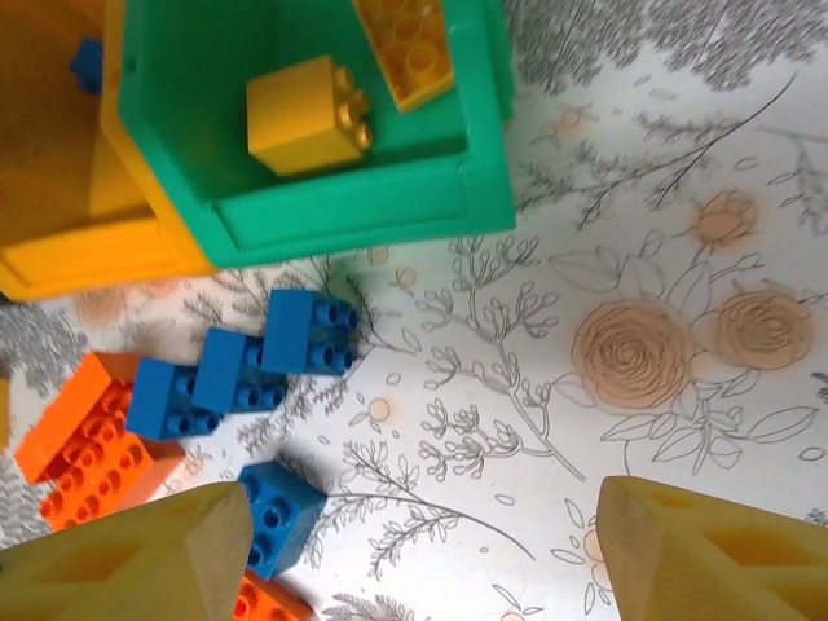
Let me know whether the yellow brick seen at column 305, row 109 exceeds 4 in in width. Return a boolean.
false

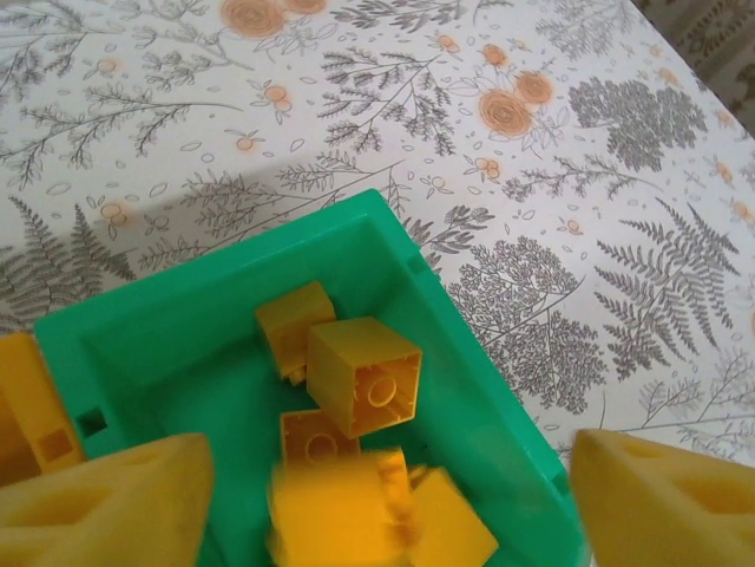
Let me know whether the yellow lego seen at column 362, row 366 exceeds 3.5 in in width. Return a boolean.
false

